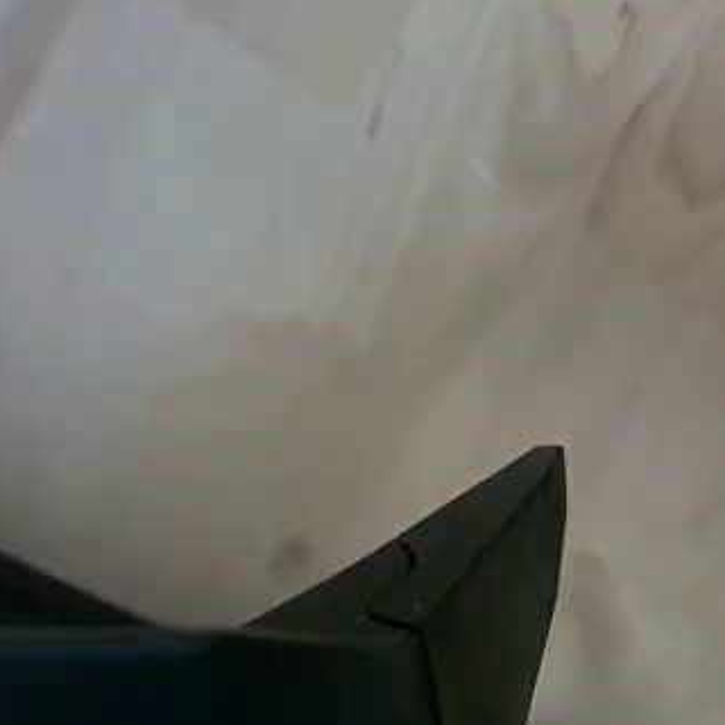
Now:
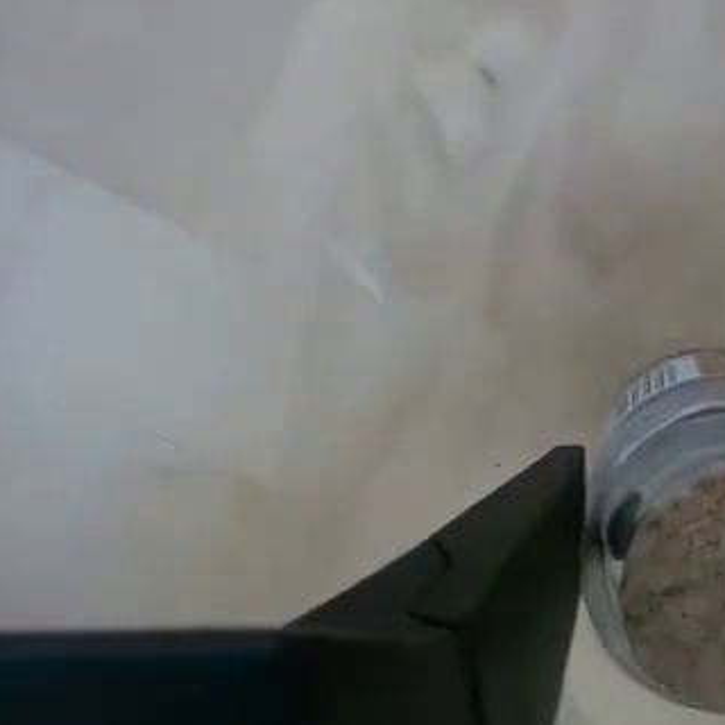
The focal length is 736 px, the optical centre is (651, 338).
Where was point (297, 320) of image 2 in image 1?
[414, 201]
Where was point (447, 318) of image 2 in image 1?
[552, 220]
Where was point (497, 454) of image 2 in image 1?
[575, 345]
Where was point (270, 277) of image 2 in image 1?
[395, 157]
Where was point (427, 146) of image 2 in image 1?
[562, 62]
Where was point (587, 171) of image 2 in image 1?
[699, 111]
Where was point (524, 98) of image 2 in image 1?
[656, 36]
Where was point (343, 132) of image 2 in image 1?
[487, 35]
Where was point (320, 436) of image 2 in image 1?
[417, 309]
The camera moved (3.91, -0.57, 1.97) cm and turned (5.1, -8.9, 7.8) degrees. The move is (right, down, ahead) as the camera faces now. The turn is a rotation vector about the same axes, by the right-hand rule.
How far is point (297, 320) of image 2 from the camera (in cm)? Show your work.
In image 1: (414, 201)
Lens distortion: small
Without the rotation = (414, 201) rotated by (-5.1, 8.9, -7.8) degrees = (526, 296)
Disparity in x = 526 − 297 = 229 px
Pixels from centre = 526 − 651 = -125 px
Depth = (focal length × move right − pixels from centre × move ahead) ÷ disparity = (736 × 3.91 − (-125) × 1.97) ÷ 229 = (2877.76 − (-246.25)) ÷ 229 = 3124.01 ÷ 229 = 13.6 cm
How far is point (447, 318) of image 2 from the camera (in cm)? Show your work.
In image 1: (552, 220)
Lens distortion: small
Without the rotation = (552, 220) rotated by (-5.1, 8.9, -7.8) degrees = (657, 294)
Disparity in x = 657 − 447 = 210 px
Pixels from centre = 657 − 651 = 6 px
Depth = (focal length × move right − pixels from centre × move ahead) ÷ disparity = (736 × 3.91 − 6 × 1.97) ÷ 210 = (2877.76 − 11.82) ÷ 210 = 2865.94 ÷ 210 = 13.6 cm
